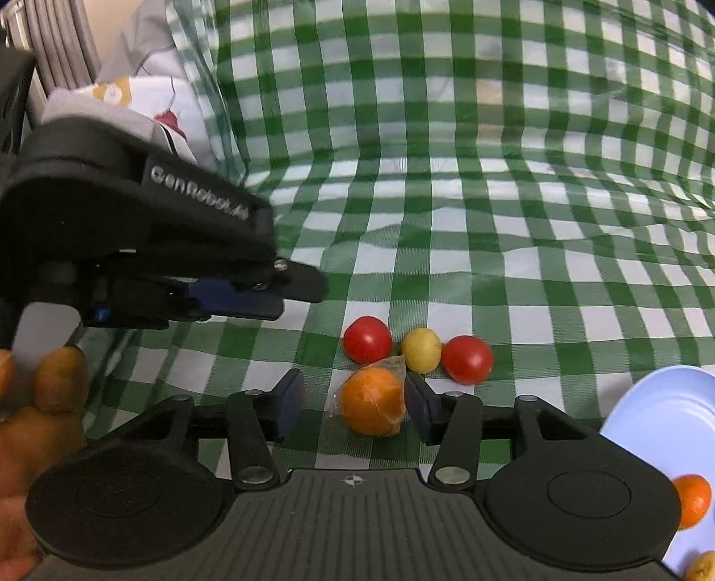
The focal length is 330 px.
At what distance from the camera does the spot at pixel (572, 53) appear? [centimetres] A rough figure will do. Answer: 26 cm
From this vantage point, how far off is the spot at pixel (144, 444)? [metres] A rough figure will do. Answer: 0.06 m
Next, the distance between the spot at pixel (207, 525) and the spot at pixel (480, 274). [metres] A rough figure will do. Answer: 0.25 m
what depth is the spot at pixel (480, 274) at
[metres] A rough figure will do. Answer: 0.25 m
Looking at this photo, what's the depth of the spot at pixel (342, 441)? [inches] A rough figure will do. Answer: 7 in
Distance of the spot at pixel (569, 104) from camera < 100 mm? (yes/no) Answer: no
